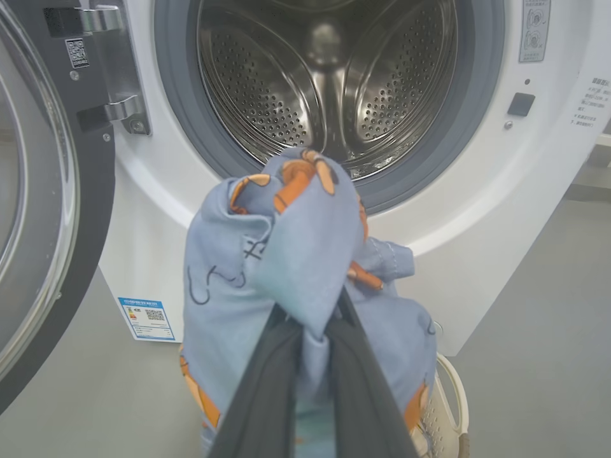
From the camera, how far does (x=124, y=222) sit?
0.382 meters

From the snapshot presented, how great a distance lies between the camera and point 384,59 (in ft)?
1.775

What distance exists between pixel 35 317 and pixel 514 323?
770mm

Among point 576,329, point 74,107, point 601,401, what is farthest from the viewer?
point 576,329

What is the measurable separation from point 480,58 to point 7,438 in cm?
73.6

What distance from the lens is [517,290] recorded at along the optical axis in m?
0.714

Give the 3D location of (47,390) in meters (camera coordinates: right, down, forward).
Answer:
(-0.390, 0.245, 0.482)

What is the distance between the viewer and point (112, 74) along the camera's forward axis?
269mm

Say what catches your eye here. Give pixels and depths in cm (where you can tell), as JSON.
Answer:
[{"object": "washing machine door", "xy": [86, 222], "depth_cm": 28.5}, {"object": "drum", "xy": [328, 83], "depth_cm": 58.1}, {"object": "bunched blue garment", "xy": [296, 248]}, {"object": "grey-blue gasket", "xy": [201, 127], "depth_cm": 32.1}]

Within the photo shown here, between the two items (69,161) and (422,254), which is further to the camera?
(422,254)

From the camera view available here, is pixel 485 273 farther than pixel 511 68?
Yes

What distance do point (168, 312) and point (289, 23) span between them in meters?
0.501

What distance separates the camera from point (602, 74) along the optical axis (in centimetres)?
26.2

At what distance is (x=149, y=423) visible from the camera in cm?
45.8

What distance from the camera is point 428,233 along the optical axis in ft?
1.293

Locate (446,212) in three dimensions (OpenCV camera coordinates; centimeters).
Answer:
(17.3, -2.0, 37.7)

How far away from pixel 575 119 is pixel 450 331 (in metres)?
0.359

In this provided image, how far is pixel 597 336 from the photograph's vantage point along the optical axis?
0.621 metres
